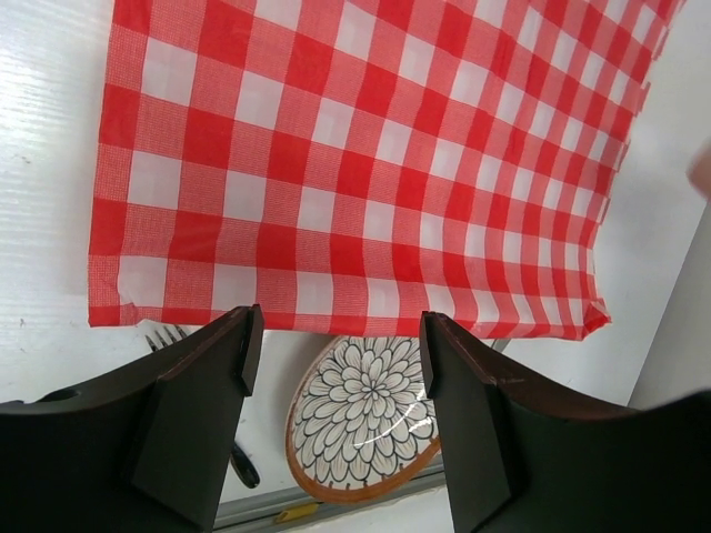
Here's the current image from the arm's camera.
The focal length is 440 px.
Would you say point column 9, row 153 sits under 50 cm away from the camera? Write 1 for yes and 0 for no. 1
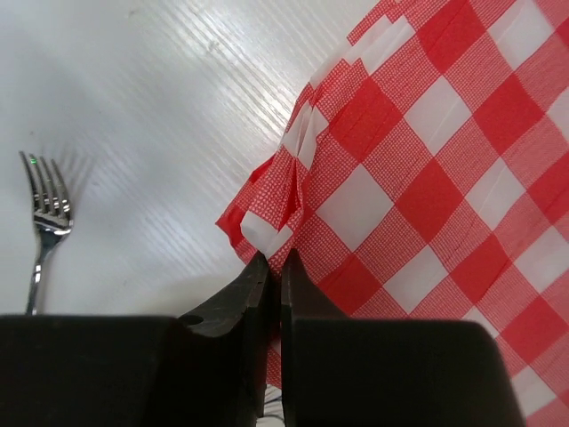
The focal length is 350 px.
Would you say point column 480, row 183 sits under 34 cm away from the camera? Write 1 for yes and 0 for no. 1
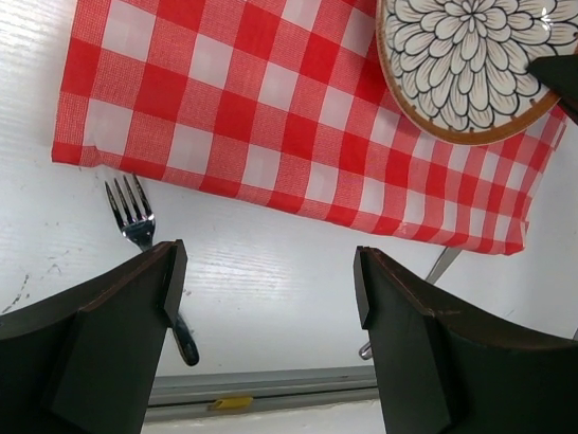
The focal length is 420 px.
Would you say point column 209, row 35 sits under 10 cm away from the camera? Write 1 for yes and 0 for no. 0
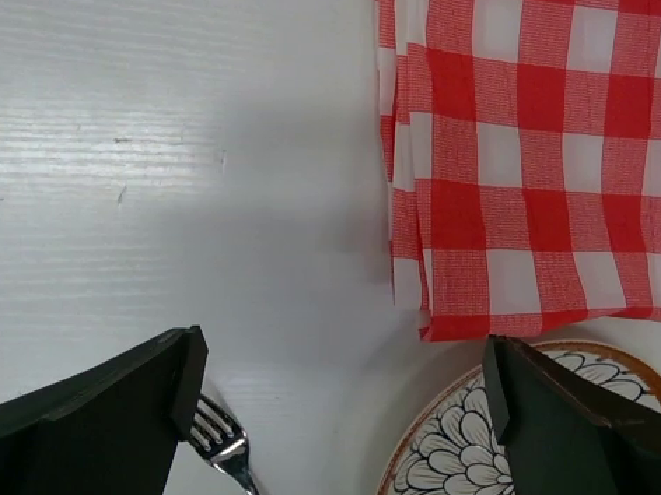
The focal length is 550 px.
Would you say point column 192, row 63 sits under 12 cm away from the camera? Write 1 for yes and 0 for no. 0
